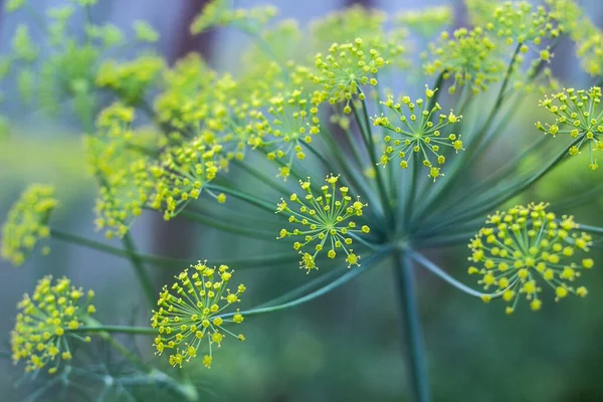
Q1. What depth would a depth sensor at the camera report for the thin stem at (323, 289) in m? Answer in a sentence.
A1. The distance between the lens and the thin stem at (323, 289) is 0.200 m.

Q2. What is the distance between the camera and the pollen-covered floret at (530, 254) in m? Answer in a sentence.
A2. The range from the camera to the pollen-covered floret at (530, 254) is 0.182 m.

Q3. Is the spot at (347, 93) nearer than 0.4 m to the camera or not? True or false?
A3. True

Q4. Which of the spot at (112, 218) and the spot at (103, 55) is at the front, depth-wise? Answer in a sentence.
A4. The nearer to the camera, of the spot at (112, 218) and the spot at (103, 55), is the spot at (112, 218).

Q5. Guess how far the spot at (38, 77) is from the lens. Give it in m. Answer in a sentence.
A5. The camera is separated from the spot at (38, 77) by 0.280 m.

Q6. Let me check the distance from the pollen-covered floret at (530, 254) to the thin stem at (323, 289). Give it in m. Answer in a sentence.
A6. In the real scene, the pollen-covered floret at (530, 254) and the thin stem at (323, 289) are separated by 0.044 m, point to point.

